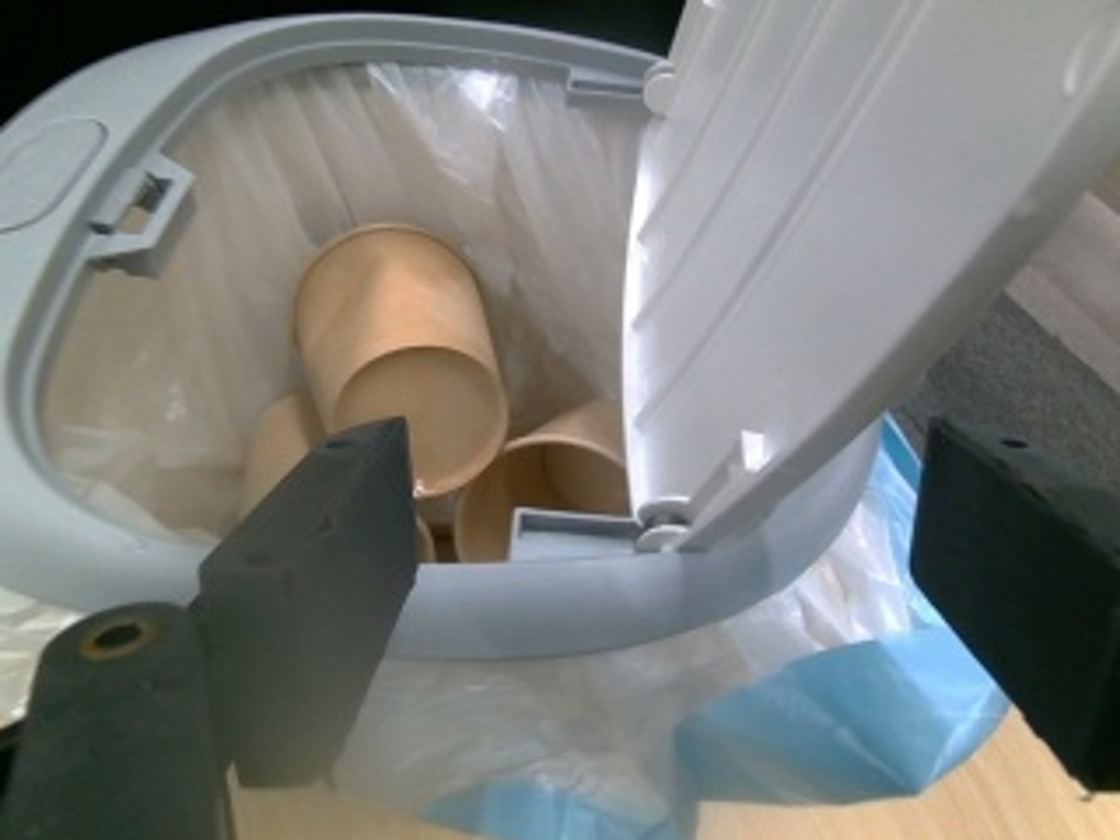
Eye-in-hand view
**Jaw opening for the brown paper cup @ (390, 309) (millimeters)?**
58

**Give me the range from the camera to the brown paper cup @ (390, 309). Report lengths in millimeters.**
232

